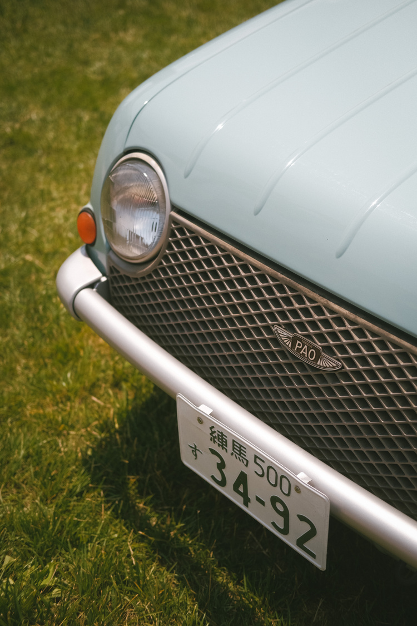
**Question:** Which of these two is further from the camera: the oval badge near (306, 350), the headlight glass lens near (134, 210)?
**Answer:** The headlight glass lens.

**Question:** Which of these two is further from the camera: the spot at pixel (387, 532), the chrome headlight bezel near (160, 201)?
**Answer:** The chrome headlight bezel near (160, 201).

**Question:** Can you tell how far the japanese license plate near (254, 481) is from the camera, in cm? Say it as you would aloud.
**Answer:** One hundred thirty-one centimetres.

**Question:** Find the real distance, not the image one, between the chrome headlight bezel near (160, 201) and the headlight glass lens near (134, 210). [cm] Say it as you would aloud.
**Answer:** Seven centimetres.

**Question:** How far is the japanese license plate near (254, 481) to the oval badge near (306, 350), in cm? Say it as you would aloud.
**Answer:** Twenty-three centimetres.

**Question:** How much distance separates the camera from the spot at pixel (362, 63), in cm? Say it as you would aloud.
**Answer:** One hundred thirty-seven centimetres.

